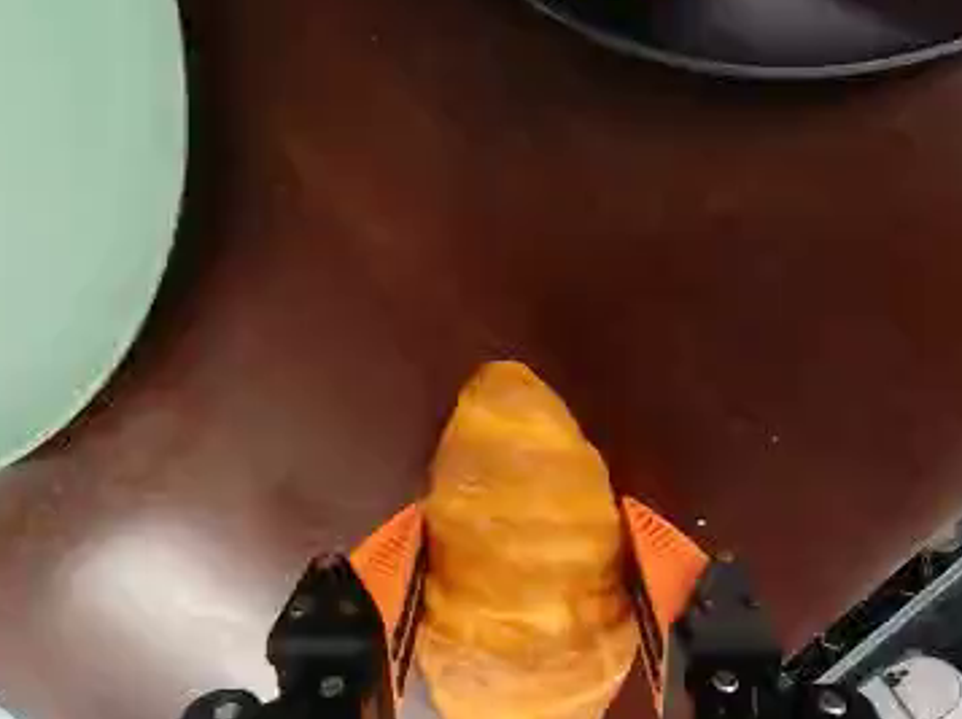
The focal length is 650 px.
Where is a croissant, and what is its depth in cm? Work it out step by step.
Position in the image: (529, 636)
Edge pixels: (428, 584), (627, 594)
Span in pixels = √((627 - 428)² + (594 - 584)²) = 199 px
Actual span ≈ 5.4 cm
Depth = focal length × actual span / span in pixels = 650 × 5.4 / 199 = 17.6 cm
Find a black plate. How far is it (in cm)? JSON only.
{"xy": [820, 1], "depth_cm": 16.9}
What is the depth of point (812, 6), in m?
0.17
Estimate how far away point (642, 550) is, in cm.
17.2
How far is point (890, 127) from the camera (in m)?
0.18
